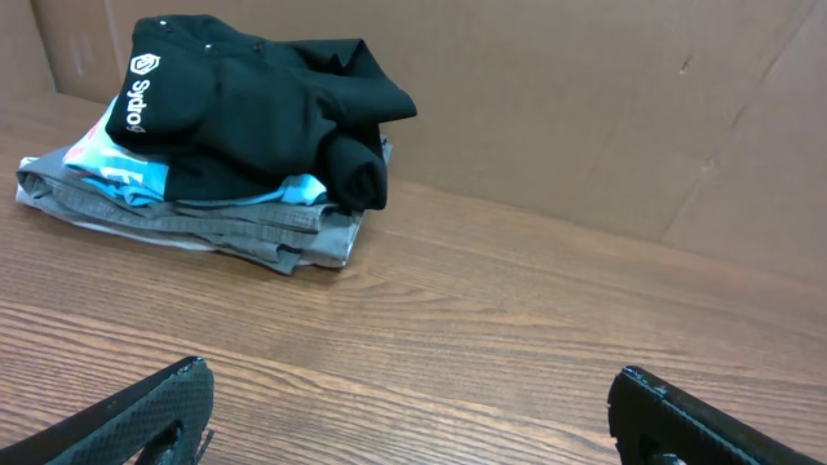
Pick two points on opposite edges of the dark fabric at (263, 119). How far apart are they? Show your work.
True size ≈ 19.7 cm
Endpoints: (119, 96), (379, 138)
Apparent size = √((379 - 119)² + (138 - 96)²) = 263 px
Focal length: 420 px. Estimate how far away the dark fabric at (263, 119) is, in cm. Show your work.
Depth = focal length × true size / apparent size = 420 × 19.7 / 263 = 31.5 cm
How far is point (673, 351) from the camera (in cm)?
41.2
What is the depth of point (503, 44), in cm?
51.1
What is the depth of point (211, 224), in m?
0.337
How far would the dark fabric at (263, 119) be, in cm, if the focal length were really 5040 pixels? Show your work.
Depth = focal length × true size / apparent size = 5040 × 19.7 / 263 = 377.5 cm
